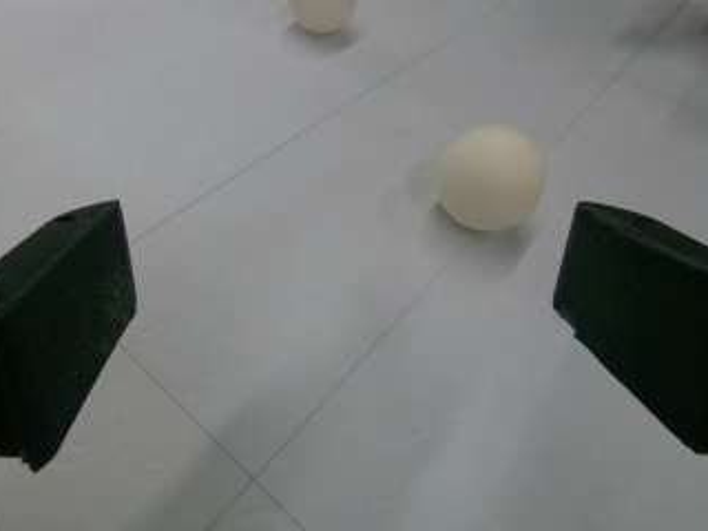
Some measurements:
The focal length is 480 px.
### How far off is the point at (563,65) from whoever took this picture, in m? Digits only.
0.302

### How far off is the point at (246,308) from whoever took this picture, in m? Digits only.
0.161

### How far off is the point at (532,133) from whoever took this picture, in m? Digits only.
0.252

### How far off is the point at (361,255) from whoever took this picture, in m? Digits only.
0.184

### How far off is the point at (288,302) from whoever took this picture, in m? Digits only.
0.166

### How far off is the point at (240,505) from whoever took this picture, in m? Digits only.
0.124

